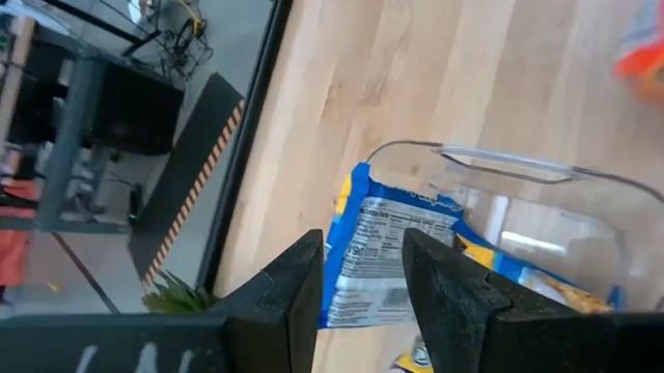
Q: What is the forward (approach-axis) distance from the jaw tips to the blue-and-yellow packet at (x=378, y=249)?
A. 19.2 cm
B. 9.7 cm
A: B. 9.7 cm
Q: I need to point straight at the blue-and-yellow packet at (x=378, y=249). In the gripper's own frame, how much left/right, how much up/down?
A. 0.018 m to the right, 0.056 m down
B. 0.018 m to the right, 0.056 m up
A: A. 0.018 m to the right, 0.056 m down
